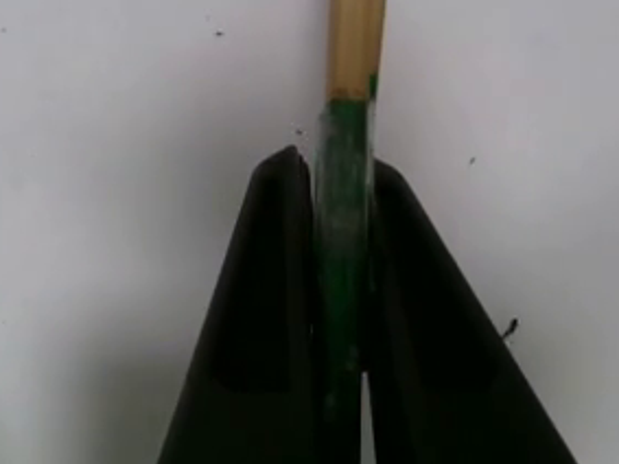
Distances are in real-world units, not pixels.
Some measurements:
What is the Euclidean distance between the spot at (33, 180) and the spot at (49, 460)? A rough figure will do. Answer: ~6 centimetres.
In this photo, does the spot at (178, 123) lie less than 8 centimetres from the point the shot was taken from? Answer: No.
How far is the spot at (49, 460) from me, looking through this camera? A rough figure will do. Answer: ~16 centimetres.
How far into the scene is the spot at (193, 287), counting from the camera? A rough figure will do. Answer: ~16 centimetres.
